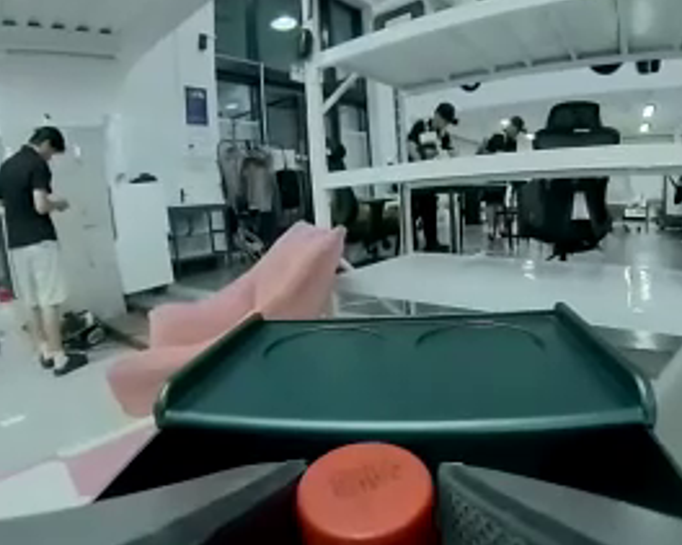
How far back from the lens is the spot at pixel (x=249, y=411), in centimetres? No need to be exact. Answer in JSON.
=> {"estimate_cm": 18}
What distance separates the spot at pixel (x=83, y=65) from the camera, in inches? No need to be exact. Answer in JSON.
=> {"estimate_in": 138}
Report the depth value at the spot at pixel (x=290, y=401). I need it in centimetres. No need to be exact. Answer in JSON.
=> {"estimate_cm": 19}
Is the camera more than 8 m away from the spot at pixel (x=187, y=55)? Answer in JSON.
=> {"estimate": false}
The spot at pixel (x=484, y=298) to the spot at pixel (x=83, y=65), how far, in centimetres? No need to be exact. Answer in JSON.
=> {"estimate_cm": 454}
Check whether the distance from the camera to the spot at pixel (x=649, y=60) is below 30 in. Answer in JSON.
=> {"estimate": false}
